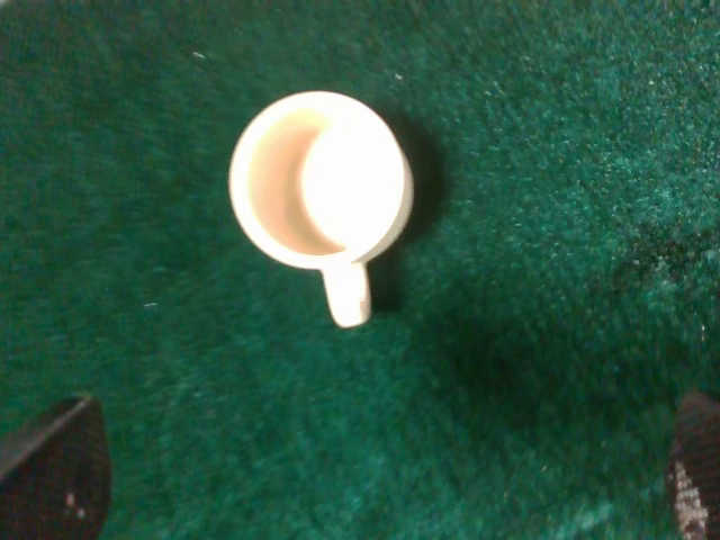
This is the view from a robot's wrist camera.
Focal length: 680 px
I'm curious how wide the cup is. Round it.

Approx. 5 centimetres

